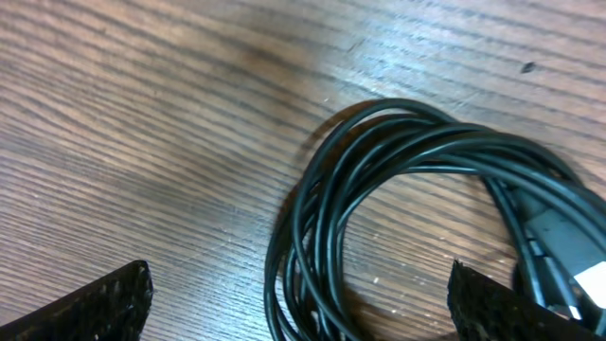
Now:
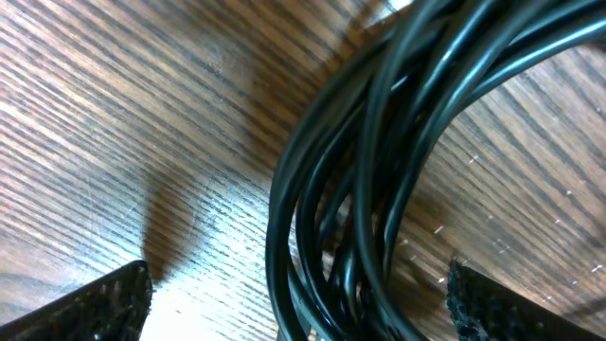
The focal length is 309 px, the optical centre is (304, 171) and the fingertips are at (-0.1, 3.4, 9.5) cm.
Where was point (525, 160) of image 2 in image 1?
[405, 228]
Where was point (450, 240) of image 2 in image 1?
[386, 284]
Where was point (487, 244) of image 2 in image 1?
[410, 281]
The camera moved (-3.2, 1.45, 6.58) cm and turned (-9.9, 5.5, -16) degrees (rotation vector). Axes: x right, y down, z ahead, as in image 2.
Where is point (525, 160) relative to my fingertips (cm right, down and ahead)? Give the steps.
Same point in image 1: (405, 228)
Lens distortion: small
With the camera's turn undone = (405, 228) rotated by (9.9, -5.5, 16) degrees = (360, 194)
Parallax in x = 360 - 525 = -165 px
Pixels from centre = 360 - 304 = 56 px
Depth = (focal length * move right - pixels from centre * move ahead) / parallax = (309 * (-3.2) - 56 * 6.58) / (-165) = (-988.8 - 368.48) / (-165) = -1357.28 / (-165) = 8.2 cm
Right of the camera = (x - centre x) * depth / focal length = (525 - 304) * 8.2 / 309 = 5.9 cm
Down from the camera = (y - centre y) * depth / focal length = (160 - 171) * 8.2 / 309 = -0.3 cm
From the fingertips = (right, down, depth) - fingertips = (5.9, -0.3, 8.2) - (-0.1, 3.4, 9.5) = (6.0, -3.7, -1.3) cm
Between the fingers? no
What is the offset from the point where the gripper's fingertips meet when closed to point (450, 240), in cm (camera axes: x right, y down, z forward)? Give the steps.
Same point in image 1: (386, 284)
Lens distortion: small
With the camera's turn undone = (386, 284) rotated by (9.9, -5.5, 16) degrees = (327, 239)
Parallax in x = 327 - 450 = -123 px
Pixels from centre = 327 - 304 = 23 px
Depth = (focal length * move right - pixels from centre * move ahead) / parallax = (309 * (-3.2) - 23 * 6.58) / (-123) = (-988.8 - 151.34) / (-123) = -1140.14 / (-123) = 9.3 cm
Right of the camera = (x - centre x) * depth / focal length = (450 - 304) * 9.3 / 309 = 4.4 cm
Down from the camera = (y - centre y) * depth / focal length = (240 - 171) * 9.3 / 309 = 2.1 cm
From the fingertips = (right, down, depth) - fingertips = (4.4, 2.1, 9.3) - (-0.1, 3.4, 9.5) = (4.5, -1.3, -0.2) cm
Between the fingers? maybe
